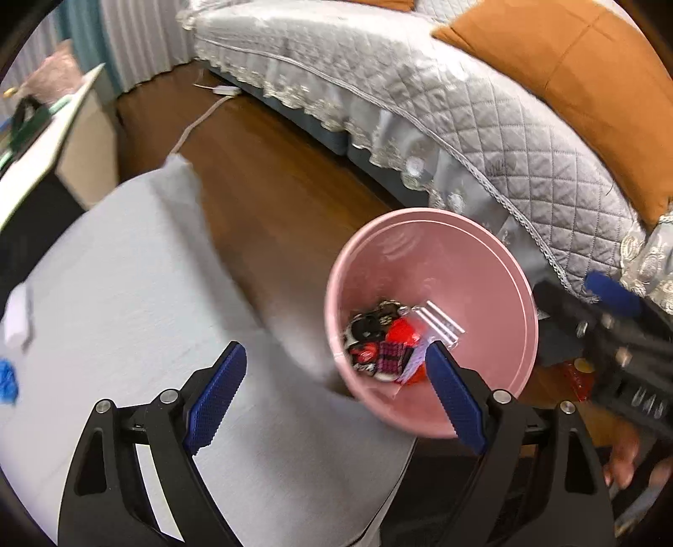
**Question:** Which one's nearer, the grey-clothed table near (125,269) or the grey quilted cover near (462,104)? Use a full sentence.
**Answer:** For the grey-clothed table near (125,269) versus the grey quilted cover near (462,104), closer to the camera is the grey-clothed table.

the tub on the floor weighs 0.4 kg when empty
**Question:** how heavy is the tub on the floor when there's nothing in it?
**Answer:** it weighs 0.4 kg when empty.

**Question:** distance camera the pink bin near (496,269)
Give it in cm. Use a full sentence.
**Answer:** In this image, the depth of the pink bin near (496,269) is roughly 29.2 centimetres.

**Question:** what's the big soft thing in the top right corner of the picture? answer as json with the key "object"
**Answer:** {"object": "orange cushion"}

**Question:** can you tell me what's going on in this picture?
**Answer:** a black gripper with blue pads is held over a room with a cloth-covered table, a round container on the floor with small items in it, and a sofa with cushions.

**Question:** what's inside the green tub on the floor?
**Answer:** the tub is actually pink, and it has a small pile of mixed items in it, some red and black.

